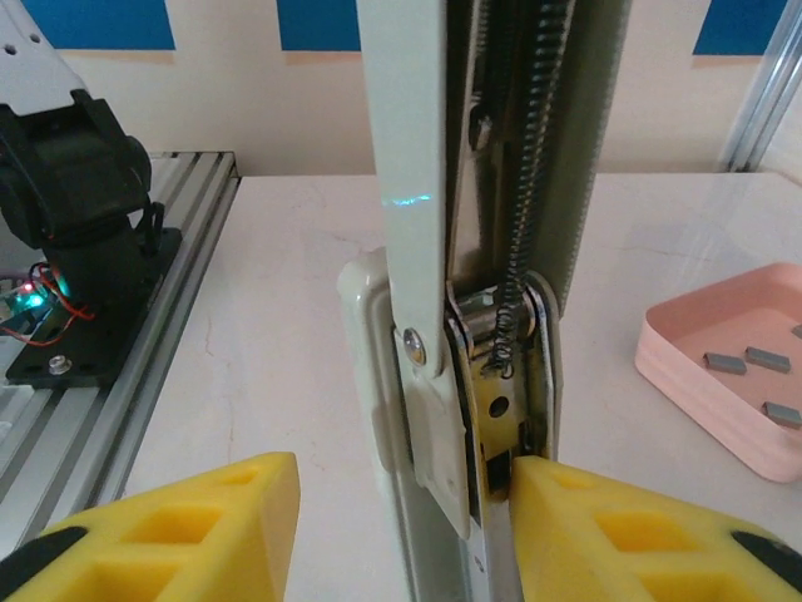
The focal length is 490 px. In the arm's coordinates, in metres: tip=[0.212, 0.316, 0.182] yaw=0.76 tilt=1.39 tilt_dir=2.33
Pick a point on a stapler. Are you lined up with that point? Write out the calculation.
Stapler: pixel (420, 251)
Spot straight below the gripper: (405, 477)
Gap right in the picture ≈ 0.000 m
Gap up in the picture ≈ 0.003 m
Picture right, in the arm's axes = (cos(yaw), sin(yaw)) = (cos(0.76), sin(0.76)) = (0.725, 0.689)
Picture up, in the arm's axes = (-sin(yaw), cos(yaw)) = (-0.689, 0.725)
Move = gap right · picture right + gap up · picture up = 0.000 · (0.725, 0.689) + 0.003 · (-0.689, 0.725) = (-0.002, 0.002) m
Target = tip + move = (0.212, 0.316) + (-0.002, 0.002) = (0.210, 0.318) m
Length of the move = √((-0.002)² + 0.002²) = 0.003 m
Lined up (within 0.02 m)? 0.003 < 0.02, so yes
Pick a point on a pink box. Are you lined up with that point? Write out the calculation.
Pink box: pixel (714, 383)
Spot straight below the gripper: (405, 477)
Gap right in the picture ≈ 0.191 m
Gap up in the picture ≈ 0.152 m
Picture right, in the arm's axes = (cos(yaw), sin(yaw)) = (cos(0.76), sin(0.76)) = (0.725, 0.689)
Picture up, in the arm's axes = (-sin(yaw), cos(yaw)) = (-0.689, 0.725)
Move = gap right · picture right + gap up · picture up = 0.191 · (0.725, 0.689) + 0.152 · (-0.689, 0.725) = (0.034, 0.242) m
Target = tip + move = (0.212, 0.316) + (0.034, 0.242) = (0.246, 0.558) m
Length of the move = √(0.034² + 0.242²) = 0.244 m
Lined up (within 0.02 m)? 0.244 ≥ 0.02, so no
